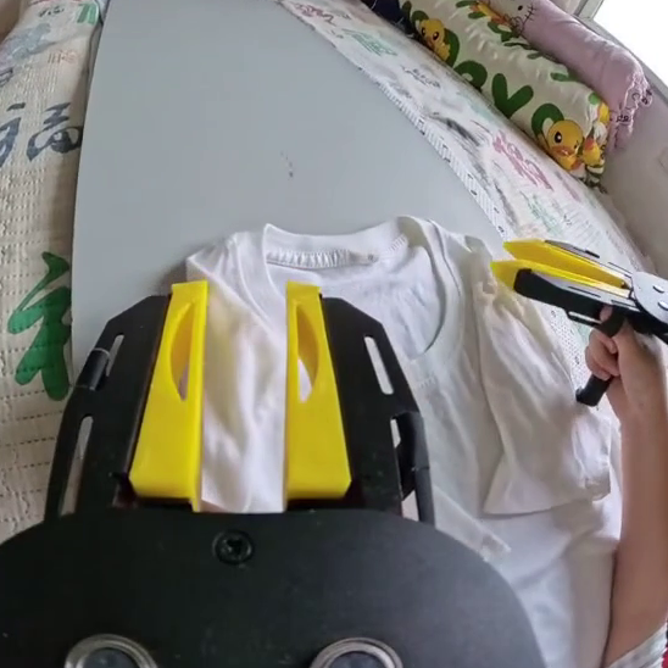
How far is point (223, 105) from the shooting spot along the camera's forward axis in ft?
1.406

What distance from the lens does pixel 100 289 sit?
23.9 cm

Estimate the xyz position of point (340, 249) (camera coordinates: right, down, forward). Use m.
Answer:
(0.010, -0.094, 0.381)

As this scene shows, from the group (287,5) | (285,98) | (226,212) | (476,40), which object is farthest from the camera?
(476,40)

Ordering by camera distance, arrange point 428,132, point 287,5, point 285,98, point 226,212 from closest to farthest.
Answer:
point 226,212
point 285,98
point 428,132
point 287,5

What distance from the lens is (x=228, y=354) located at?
26.3cm

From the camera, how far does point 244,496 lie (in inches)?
9.14

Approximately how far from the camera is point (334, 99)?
591 mm

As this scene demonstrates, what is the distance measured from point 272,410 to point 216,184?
25.7 centimetres

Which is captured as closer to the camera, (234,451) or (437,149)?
(234,451)

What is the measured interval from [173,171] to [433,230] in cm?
35.6

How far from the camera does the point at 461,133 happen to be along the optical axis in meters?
0.828

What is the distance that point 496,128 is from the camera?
1.068 meters

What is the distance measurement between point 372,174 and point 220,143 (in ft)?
0.773

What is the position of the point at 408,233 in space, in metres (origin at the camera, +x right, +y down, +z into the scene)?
(0.105, -0.131, 0.453)

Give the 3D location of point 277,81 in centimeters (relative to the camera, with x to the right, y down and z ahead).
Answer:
(-8.4, -48.4, 53.9)

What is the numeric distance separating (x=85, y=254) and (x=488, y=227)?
0.625 metres

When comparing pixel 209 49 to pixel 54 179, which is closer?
pixel 54 179

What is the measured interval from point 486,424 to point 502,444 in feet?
0.106

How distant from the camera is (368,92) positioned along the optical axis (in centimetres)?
68.9

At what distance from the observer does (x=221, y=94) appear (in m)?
0.443

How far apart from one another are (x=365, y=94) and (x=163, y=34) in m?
0.484
